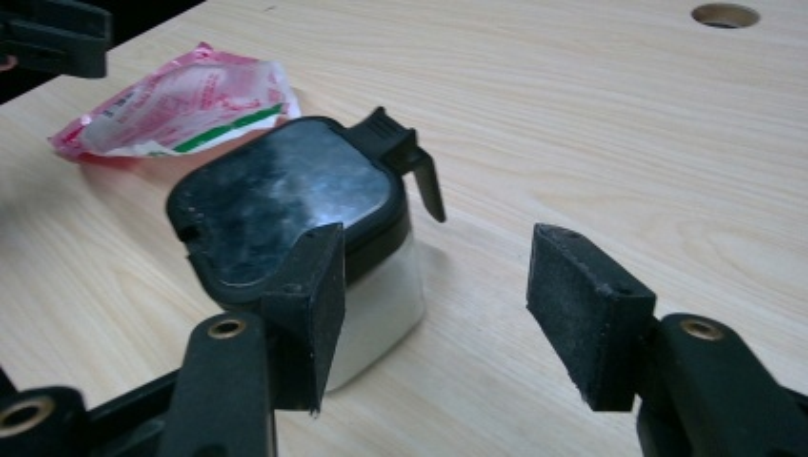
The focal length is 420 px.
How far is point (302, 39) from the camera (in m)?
0.42
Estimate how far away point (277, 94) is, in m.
0.29
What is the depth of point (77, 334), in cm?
22.4
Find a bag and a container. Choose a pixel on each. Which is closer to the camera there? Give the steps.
Bag: at (172, 101), depth ≈ 31.7 cm
Container: at (279, 189), depth ≈ 14.6 cm
Comparison: 14.6 < 31.7
Closer to the camera: container
